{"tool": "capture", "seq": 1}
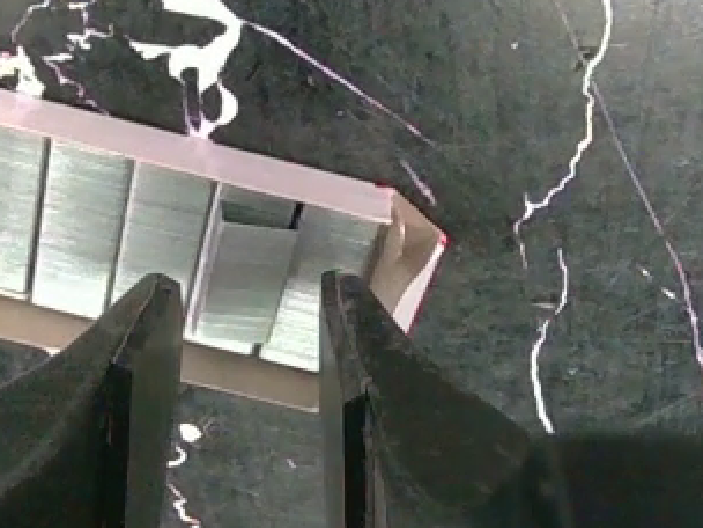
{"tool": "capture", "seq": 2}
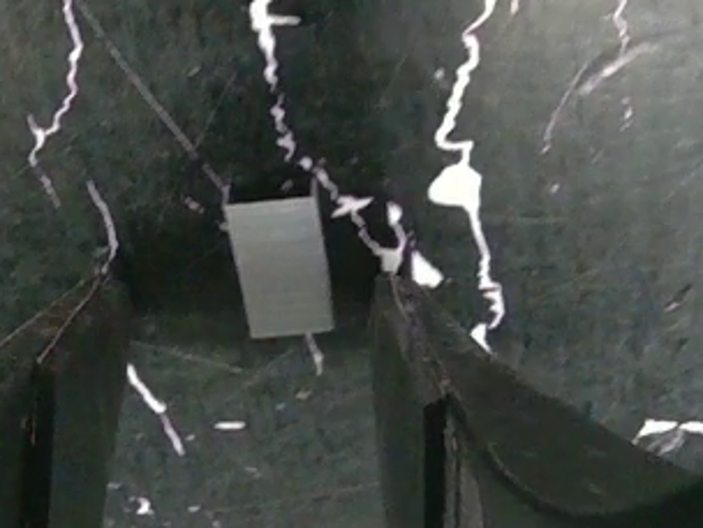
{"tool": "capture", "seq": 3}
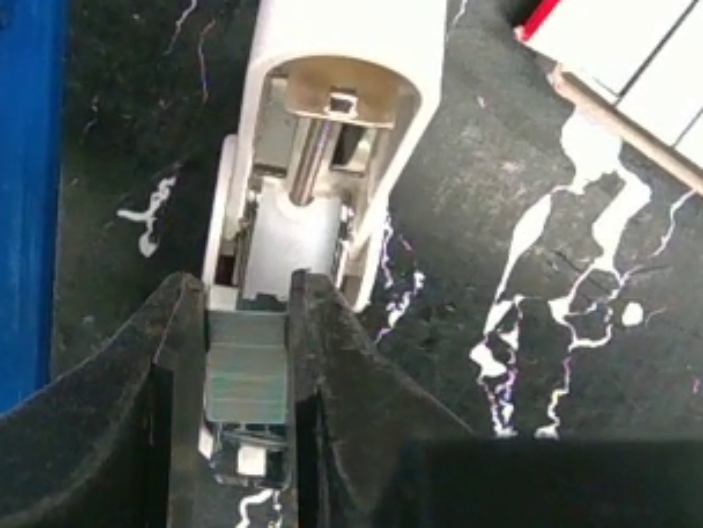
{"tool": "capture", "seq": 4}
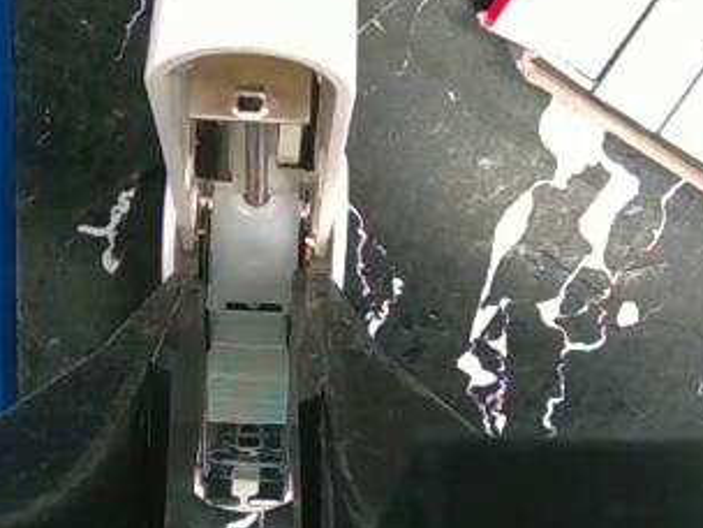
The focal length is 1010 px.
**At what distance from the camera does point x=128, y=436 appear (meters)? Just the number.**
0.092

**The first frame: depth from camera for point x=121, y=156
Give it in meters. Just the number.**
0.149

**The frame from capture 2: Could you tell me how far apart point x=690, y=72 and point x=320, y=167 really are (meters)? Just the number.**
0.051

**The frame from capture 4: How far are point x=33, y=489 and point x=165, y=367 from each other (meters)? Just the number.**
0.047

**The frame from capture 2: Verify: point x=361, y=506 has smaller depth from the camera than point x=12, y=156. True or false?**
false

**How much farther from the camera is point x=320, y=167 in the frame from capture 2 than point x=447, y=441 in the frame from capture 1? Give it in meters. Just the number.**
0.054

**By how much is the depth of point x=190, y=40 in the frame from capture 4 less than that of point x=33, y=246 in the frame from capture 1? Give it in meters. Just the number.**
0.059

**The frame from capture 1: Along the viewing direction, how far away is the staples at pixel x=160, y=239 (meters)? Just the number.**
0.155

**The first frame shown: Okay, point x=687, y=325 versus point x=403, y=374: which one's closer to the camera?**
point x=403, y=374

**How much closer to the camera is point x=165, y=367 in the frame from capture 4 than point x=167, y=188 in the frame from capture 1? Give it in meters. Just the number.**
0.033

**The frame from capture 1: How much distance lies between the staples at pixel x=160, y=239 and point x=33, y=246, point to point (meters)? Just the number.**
0.021

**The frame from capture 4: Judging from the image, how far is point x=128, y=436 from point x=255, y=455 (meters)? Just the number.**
0.071

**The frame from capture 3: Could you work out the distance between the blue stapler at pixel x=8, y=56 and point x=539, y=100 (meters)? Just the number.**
0.091

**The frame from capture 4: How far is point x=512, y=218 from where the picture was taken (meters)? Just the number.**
0.174

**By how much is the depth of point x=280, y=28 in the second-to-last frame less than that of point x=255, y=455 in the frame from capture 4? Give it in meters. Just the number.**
0.054

